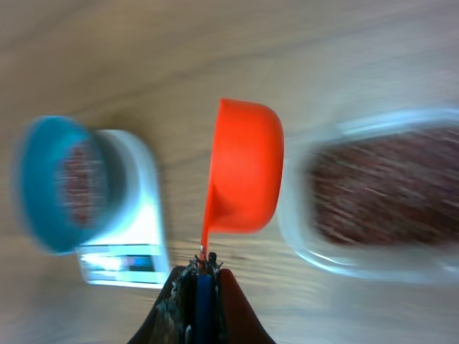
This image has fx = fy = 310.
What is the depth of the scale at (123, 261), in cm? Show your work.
Actual span ≈ 21.4 cm
Opposite edges: (121, 285), (131, 134)
Apparent span = √((131 - 121)² + (285 - 134)²) = 151 px
Depth = focal length × actual span / apparent span = 310 × 21.4 / 151 = 43.9 cm
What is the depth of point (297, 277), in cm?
33.0
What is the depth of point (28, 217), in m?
0.407
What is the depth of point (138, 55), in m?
0.431
